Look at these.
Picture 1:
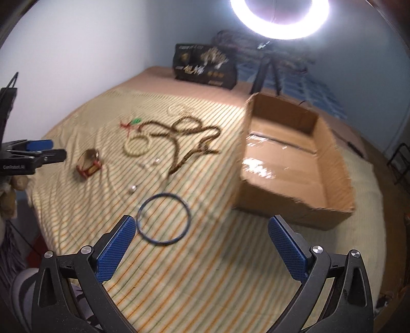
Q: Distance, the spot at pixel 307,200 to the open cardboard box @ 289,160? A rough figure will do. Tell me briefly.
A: Around 3 inches.
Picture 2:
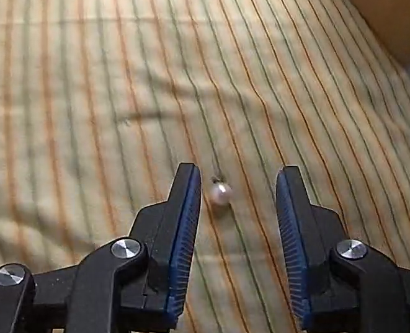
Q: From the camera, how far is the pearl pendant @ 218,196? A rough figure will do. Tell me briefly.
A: 6 inches, roughly.
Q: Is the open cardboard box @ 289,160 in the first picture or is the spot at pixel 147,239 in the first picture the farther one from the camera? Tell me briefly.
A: The open cardboard box @ 289,160 in the first picture, it's more distant.
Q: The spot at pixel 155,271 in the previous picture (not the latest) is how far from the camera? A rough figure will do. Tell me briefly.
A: Roughly 6 inches from the viewpoint.
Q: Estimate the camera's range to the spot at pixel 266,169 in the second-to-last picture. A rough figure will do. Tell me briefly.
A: Roughly 9 inches.
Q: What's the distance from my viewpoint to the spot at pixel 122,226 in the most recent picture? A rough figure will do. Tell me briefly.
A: I'd estimate 6 inches.
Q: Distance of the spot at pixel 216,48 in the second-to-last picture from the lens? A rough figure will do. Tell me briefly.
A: About 15 inches.
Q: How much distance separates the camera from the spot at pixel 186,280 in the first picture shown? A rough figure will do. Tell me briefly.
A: 5 inches or so.
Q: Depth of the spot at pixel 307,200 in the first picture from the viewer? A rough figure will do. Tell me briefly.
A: Roughly 8 inches.
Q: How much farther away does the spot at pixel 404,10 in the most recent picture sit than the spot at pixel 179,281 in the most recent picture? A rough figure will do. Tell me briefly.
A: By about 4 inches.
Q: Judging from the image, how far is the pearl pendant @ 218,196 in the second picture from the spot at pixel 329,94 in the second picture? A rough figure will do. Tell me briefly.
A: My estimate is 3 inches.
